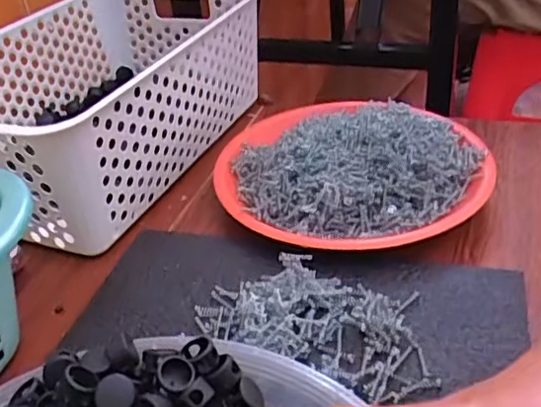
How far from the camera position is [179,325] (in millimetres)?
351

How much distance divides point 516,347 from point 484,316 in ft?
0.081

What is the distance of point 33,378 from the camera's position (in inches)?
10.82

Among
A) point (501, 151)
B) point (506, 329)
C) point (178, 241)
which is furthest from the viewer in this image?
point (501, 151)

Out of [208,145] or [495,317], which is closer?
[495,317]

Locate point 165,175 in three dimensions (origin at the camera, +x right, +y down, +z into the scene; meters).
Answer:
(-0.082, -0.022, 0.460)

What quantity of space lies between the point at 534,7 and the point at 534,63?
0.105 m

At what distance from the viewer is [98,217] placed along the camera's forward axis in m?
0.409

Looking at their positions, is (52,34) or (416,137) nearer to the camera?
(416,137)

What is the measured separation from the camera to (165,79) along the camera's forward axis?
0.427 m

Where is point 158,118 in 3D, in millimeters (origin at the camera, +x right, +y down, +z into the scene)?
(-81, -62, 427)

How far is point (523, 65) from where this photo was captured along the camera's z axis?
2.905 feet

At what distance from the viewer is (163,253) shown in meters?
0.406

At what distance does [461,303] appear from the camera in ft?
1.146

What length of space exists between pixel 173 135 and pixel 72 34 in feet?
0.706

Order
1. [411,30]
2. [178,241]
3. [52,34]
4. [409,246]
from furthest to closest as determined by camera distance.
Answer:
[411,30] > [52,34] > [178,241] > [409,246]

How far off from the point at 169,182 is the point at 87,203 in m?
0.090

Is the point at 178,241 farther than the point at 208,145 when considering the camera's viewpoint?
No

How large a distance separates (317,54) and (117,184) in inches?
16.79

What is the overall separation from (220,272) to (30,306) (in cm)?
12.6

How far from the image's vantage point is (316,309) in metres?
0.345

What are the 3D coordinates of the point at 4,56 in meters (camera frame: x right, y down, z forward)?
(-0.239, -0.132, 0.517)

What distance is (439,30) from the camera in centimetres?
85.7
